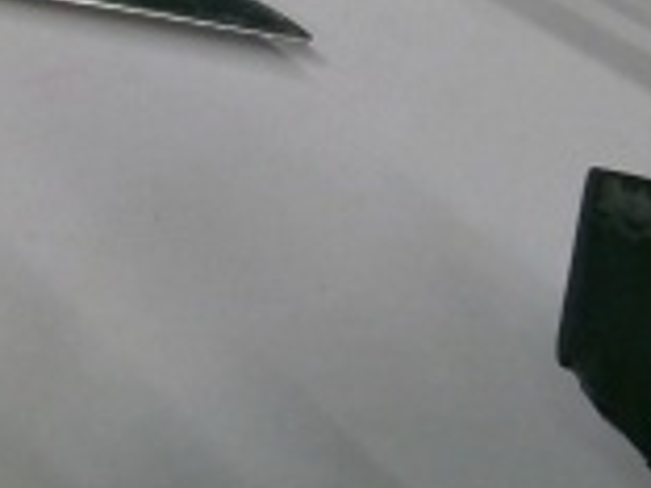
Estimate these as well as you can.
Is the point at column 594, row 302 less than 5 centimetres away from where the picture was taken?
No
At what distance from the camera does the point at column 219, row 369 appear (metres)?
About 0.137 metres.
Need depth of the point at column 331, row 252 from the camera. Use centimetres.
The point at column 331, row 252 sits about 15.1 centimetres away.
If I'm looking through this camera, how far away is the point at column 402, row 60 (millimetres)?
Depth: 177 millimetres.
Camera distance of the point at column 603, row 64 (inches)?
Depth: 7.2 inches.
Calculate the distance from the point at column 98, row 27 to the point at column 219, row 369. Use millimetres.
Approximately 76 millimetres.
